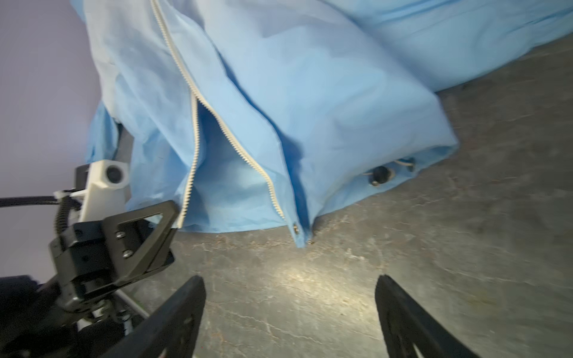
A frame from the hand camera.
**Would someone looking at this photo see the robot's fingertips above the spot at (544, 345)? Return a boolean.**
True.

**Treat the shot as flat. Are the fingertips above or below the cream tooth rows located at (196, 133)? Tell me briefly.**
In the shot, the fingertips are below the cream tooth rows located at (196, 133).

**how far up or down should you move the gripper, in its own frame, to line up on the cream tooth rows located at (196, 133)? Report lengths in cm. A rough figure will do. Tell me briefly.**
You'd move 2 cm up.

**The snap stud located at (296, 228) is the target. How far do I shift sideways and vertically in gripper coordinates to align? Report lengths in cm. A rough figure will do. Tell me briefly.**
You'd move 1 cm right and 4 cm down.

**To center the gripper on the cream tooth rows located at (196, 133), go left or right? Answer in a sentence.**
The side of the gripper that the cream tooth rows located at (196, 133) is on is the left.

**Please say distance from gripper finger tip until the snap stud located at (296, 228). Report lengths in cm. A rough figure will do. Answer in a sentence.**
The gap between the jaw tips and the snap stud located at (296, 228) is about 9 cm.

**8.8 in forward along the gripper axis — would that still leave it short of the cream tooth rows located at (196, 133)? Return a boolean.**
false

